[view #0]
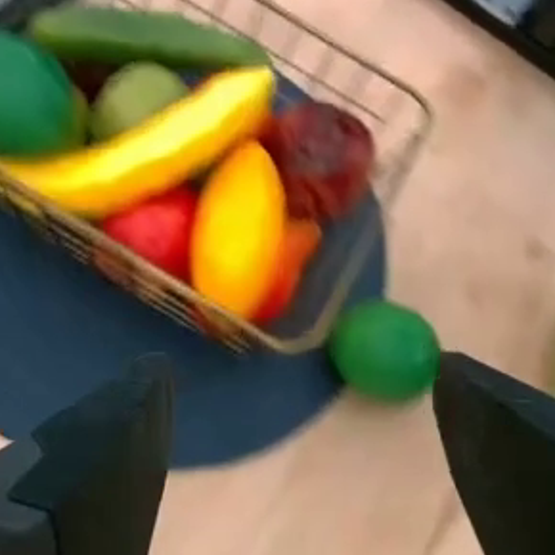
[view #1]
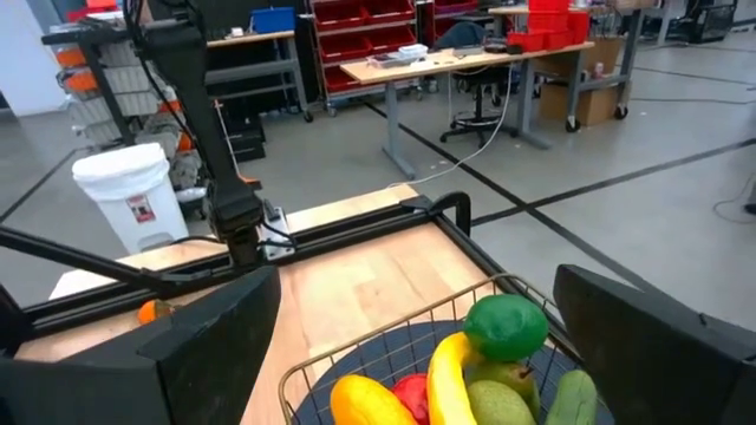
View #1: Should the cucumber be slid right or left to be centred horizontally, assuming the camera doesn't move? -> Left.
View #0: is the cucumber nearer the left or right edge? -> Left.
